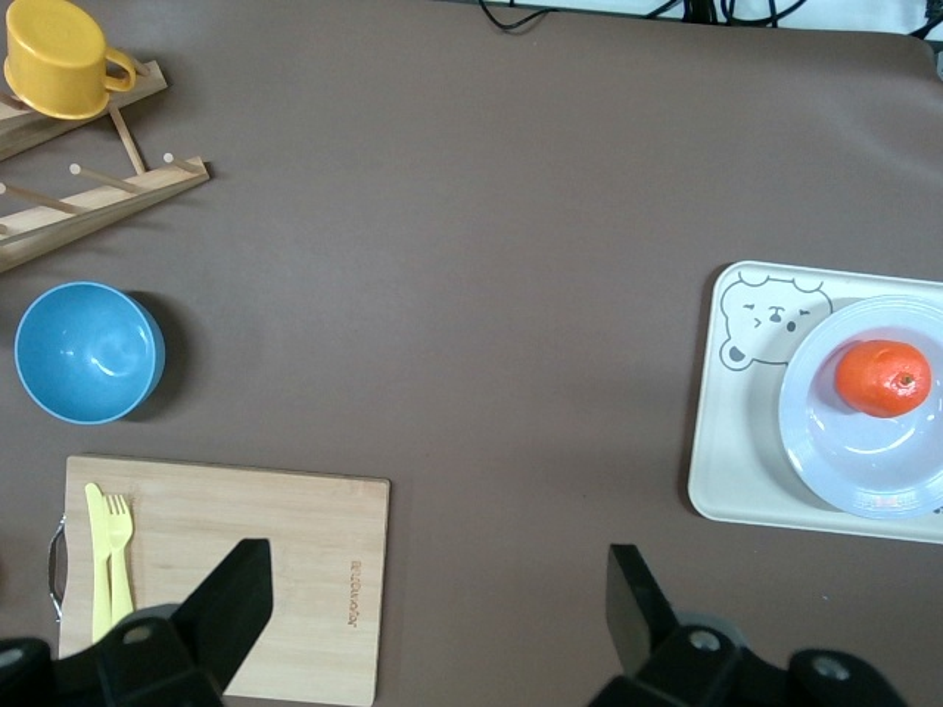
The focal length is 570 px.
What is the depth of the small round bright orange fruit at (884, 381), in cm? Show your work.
Actual size ≈ 7.4 cm
Edge pixels: (884, 340), (884, 417)
Size in pixels = 417 - 340 = 77 px
Depth = focal length × actual size / size in pixels = 570 × 7.4 / 77 = 54.8 cm
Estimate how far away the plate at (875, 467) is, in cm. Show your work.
Actual size ≈ 22.2 cm
Edge pixels: (860, 301), (860, 516)
Size in pixels = 516 - 301 = 215 px
Depth = focal length × actual size / size in pixels = 570 × 22.2 / 215 = 58.9 cm
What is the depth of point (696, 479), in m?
0.586
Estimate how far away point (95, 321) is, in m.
0.568
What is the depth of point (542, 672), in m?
0.602
